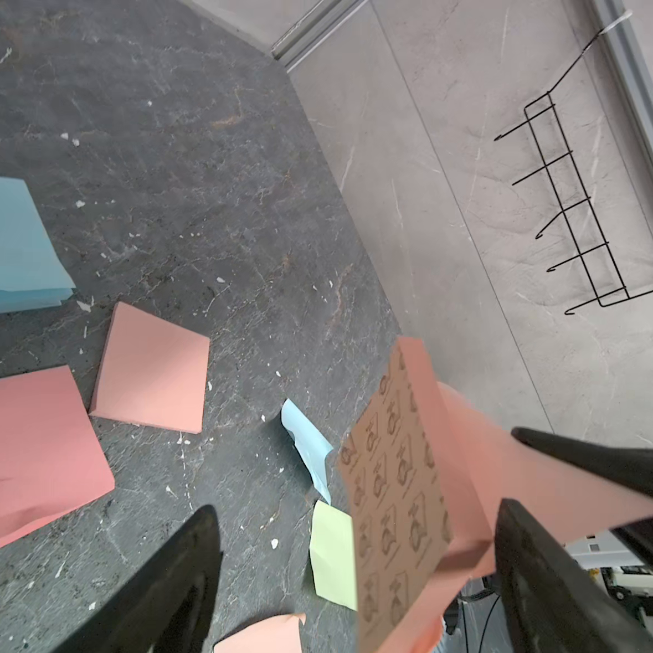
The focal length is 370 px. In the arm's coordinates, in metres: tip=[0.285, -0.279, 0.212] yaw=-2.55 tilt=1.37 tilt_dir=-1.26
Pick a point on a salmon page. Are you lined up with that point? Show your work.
Salmon page: pixel (547, 489)
Going straight down, the gripper lands at: (35, 605)
Offset right in the image ≈ 0.034 m
Offset up in the image ≈ 0.010 m
Image right, in the arm's axes = (cos(yaw), sin(yaw)) = (cos(-2.55), sin(-2.55)) = (-0.830, -0.558)
Image up, in the arm's axes = (-sin(yaw), cos(yaw)) = (0.558, -0.830)
Move = offset right × image right + offset up × image up = 0.034 × (-0.830, -0.558) + 0.010 × (0.558, -0.830) = (-0.023, -0.027) m
Target = tip + move = (0.285, -0.279) + (-0.023, -0.027) = (0.262, -0.306) m
Distance to move = √((-0.023)² + (-0.027)²) = 0.035 m
Lined up (within 0.02 m)? 0.035 ≥ 0.02, so no
